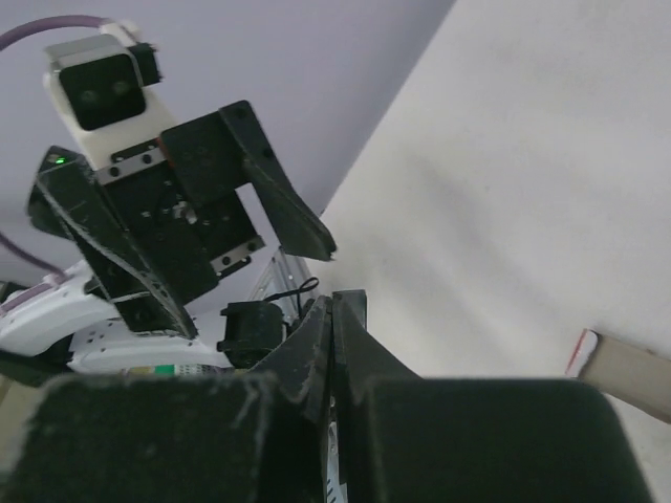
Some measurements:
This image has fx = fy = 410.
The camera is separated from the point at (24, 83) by 56.2 cm.
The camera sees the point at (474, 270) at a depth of 41.5 cm.
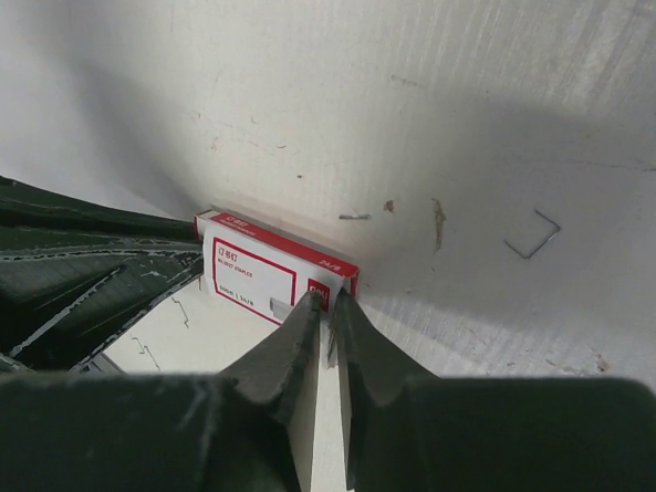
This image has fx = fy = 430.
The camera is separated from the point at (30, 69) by 23.9 cm.
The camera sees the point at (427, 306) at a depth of 13.8 cm.
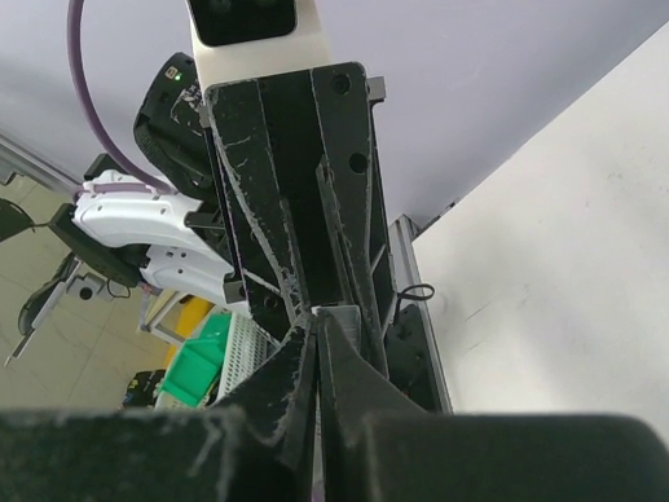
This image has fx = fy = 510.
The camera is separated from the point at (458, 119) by 75.1 cm.
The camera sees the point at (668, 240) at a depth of 43.0 cm.
